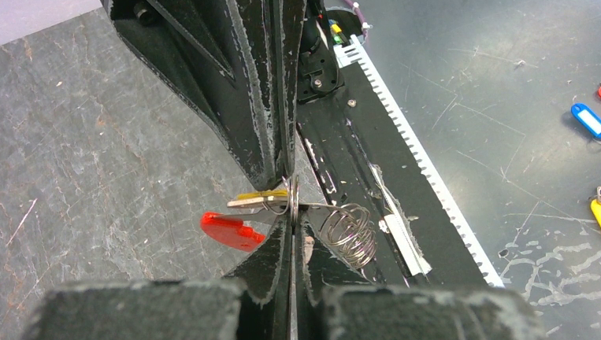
Operator: The spot at <144, 194> is how far from the camera? Report lengths in centimeters. Tell me briefly.
Robot: Looks like 44.2 centimetres.
Operator: How far into the scene is the spot at <32, 286>, counting from the camera? Report lengths in centimeters. Tell me briefly.
Robot: Depth: 41.0 centimetres.
Operator: Along the viewing direction, how far away is the spot at <332, 149>? Report lengths in centimeters. Tell me briefly.
Robot: It's 43.0 centimetres away.
Operator: Tell me the distance between the camera and the spot at <35, 109>. Report lengths in centimeters. Tell me briefly.
Robot: Looks like 53.3 centimetres.
Operator: How far is the spot at <489, 212> from me, looking through this camera? Report lengths in centimeters. Tell me briefly.
Robot: The depth is 37.0 centimetres.
Operator: I'm wondering how far the spot at <473, 237> is from the spot at <332, 149>. Report lengths in centimeters. Tell me briefly.
Robot: Somewhere around 18.6 centimetres.
Operator: Depth of the spot at <473, 237> from the viewer? Report lengths in centimeters. Tell me briefly.
Robot: 36.3 centimetres from the camera.
